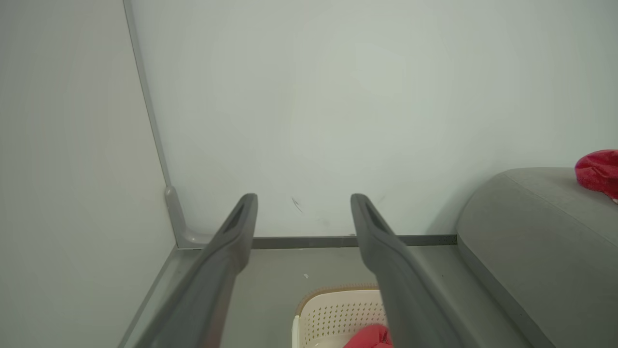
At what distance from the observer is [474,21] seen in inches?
20.23

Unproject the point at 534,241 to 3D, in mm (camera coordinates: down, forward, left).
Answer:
(159, 493, -487)

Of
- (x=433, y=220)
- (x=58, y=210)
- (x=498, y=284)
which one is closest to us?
(x=58, y=210)

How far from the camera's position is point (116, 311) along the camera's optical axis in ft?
1.404

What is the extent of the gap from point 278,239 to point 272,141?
1.100ft

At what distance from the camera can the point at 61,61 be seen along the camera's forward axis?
0.311m

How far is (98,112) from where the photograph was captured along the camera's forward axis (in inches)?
15.16

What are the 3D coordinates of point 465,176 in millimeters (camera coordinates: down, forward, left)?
(27, 705, -469)

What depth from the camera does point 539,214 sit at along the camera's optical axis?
0.496m

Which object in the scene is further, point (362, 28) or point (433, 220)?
point (433, 220)

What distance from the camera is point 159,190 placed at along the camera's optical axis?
1.888ft

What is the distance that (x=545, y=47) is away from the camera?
0.544 meters

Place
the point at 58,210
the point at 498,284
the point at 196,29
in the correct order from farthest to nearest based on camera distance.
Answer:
the point at 498,284, the point at 196,29, the point at 58,210

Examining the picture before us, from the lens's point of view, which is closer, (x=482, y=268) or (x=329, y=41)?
(x=329, y=41)

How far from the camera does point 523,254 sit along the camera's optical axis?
0.513 metres

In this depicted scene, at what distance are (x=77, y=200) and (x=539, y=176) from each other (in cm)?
94.1

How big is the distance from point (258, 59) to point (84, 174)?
38.7 centimetres

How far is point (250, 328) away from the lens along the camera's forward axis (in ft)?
1.792

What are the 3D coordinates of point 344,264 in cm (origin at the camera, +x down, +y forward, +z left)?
(30.1, 73.5, -11.1)

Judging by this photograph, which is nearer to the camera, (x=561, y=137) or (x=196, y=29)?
(x=196, y=29)

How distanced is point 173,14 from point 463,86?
68.1 cm

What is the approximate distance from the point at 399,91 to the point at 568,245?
18.21 inches

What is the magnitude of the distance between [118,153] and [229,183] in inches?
10.60
